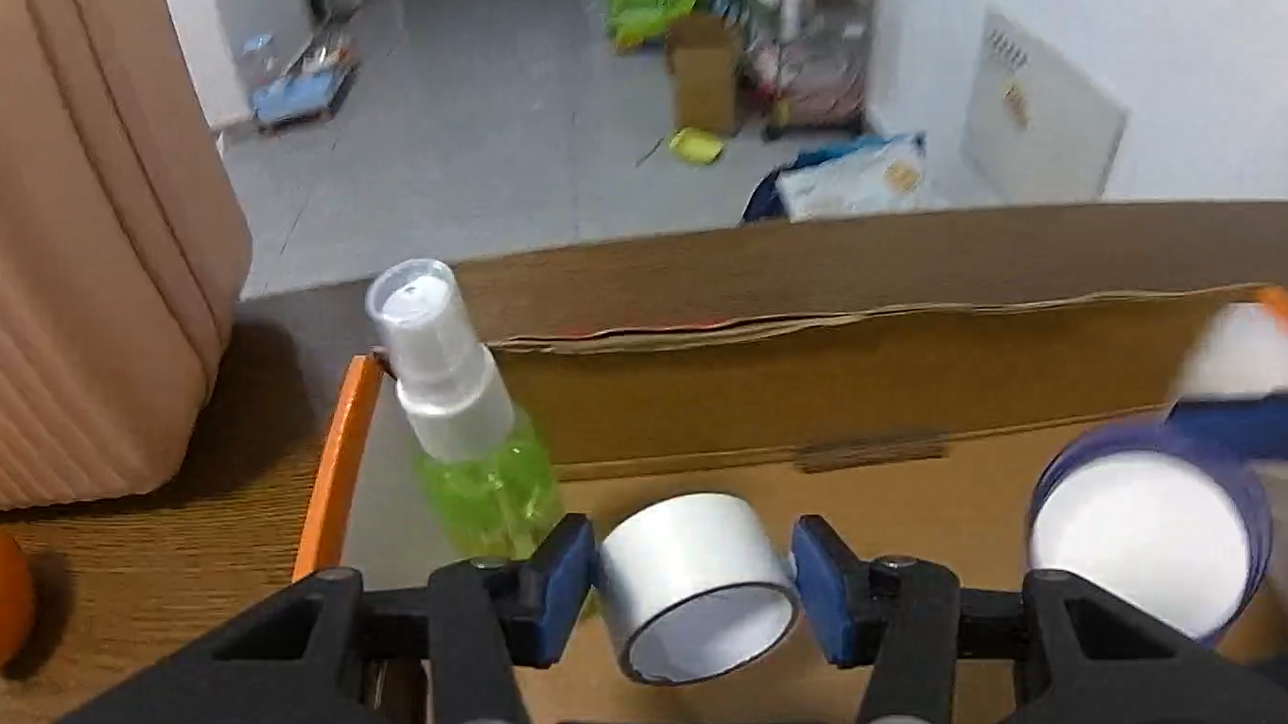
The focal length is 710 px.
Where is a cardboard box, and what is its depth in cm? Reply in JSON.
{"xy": [702, 44], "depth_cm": 175.6}
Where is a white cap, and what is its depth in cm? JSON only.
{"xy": [450, 386], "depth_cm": 13.9}
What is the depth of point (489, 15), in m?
2.771
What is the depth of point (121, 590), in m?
0.205
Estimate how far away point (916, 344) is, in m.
0.216
